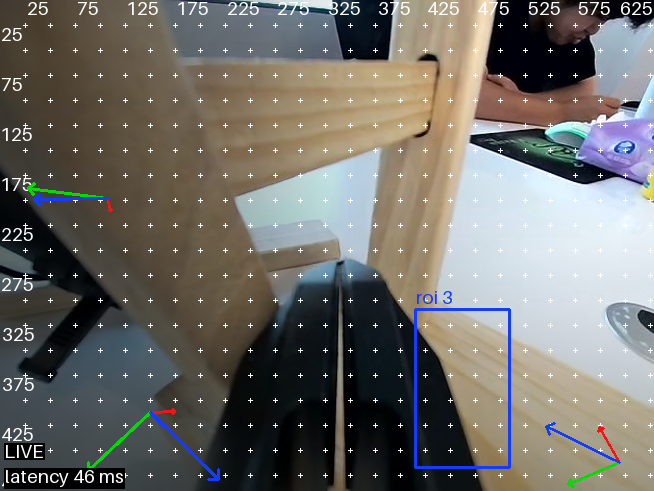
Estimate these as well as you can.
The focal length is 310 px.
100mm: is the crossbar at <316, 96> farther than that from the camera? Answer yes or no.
no

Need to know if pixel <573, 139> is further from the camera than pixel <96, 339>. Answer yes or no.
yes

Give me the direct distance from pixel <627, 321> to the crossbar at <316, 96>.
roughly 256mm

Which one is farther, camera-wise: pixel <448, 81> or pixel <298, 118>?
pixel <448, 81>

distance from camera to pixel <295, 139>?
roughly 79mm

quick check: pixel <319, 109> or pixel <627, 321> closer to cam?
pixel <319, 109>

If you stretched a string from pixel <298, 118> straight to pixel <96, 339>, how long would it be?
roughly 173mm

